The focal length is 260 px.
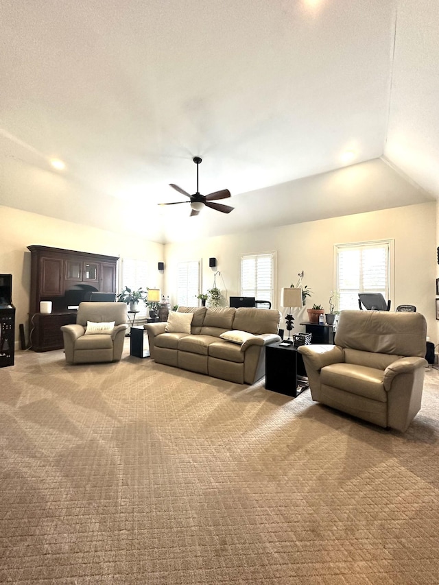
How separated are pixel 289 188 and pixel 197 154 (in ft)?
8.02

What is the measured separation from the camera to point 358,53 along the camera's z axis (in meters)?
2.55

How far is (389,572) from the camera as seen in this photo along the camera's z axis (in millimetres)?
1281

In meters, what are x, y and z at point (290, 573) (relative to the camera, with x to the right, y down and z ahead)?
(0.35, 1.37, 1.28)

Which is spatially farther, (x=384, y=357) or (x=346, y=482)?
(x=384, y=357)

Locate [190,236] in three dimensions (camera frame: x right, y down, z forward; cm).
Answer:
(-96, -182, 858)

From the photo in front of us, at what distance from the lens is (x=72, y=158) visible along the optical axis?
4758 mm

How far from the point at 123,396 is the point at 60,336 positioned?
12.0ft

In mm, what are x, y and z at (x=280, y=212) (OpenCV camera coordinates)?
(1541, -2020, 6641)

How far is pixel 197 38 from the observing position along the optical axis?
95.7 inches

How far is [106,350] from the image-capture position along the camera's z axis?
4734 millimetres

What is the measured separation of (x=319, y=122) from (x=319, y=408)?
12.4 feet

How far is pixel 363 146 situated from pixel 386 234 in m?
2.12

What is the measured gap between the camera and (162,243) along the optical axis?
30.6ft

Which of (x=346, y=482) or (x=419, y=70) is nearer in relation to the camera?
(x=346, y=482)

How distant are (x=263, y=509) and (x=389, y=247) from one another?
18.6 ft

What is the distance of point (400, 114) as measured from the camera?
130 inches

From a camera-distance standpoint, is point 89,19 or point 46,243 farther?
point 46,243

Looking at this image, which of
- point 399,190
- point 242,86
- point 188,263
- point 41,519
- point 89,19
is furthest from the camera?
point 188,263

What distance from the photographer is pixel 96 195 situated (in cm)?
644

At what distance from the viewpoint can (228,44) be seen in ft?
8.15

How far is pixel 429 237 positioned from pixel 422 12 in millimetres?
4203

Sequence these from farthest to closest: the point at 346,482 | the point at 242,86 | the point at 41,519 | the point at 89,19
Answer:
the point at 242,86, the point at 89,19, the point at 346,482, the point at 41,519
